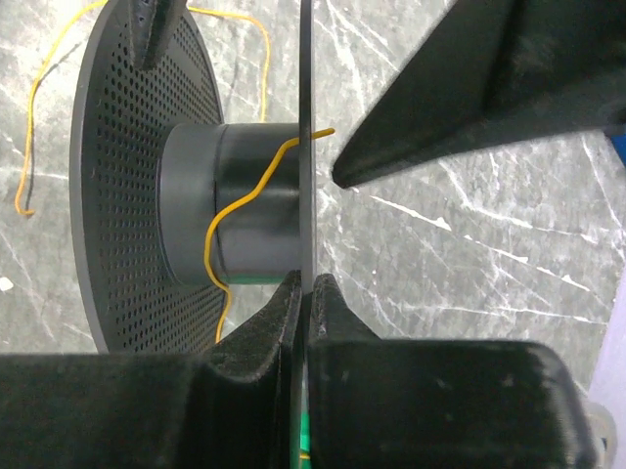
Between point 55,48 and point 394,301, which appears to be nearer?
point 55,48

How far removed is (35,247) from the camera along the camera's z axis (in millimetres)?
330

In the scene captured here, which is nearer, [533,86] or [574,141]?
[533,86]

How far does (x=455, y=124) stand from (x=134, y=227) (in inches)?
4.79

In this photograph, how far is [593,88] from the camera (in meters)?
0.065

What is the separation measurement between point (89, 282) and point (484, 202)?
16.52 inches

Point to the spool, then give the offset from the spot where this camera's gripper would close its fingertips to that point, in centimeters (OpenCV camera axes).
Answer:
(116, 194), offset (-6.8, -3.2, -0.1)

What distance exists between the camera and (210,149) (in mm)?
187

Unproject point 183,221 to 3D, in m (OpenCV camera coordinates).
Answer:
(-0.054, -0.006, 0.180)

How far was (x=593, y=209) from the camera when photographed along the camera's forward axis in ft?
1.675

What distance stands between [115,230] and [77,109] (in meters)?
0.041

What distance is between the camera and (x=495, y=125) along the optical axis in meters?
0.083

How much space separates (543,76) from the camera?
70 millimetres

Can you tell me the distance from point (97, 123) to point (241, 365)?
102mm

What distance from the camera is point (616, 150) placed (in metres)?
0.516

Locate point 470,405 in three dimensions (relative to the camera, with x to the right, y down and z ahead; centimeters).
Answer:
(1.2, 1.3, 3.0)

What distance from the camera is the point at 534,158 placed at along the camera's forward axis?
1.569ft

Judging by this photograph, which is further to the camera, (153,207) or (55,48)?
(55,48)
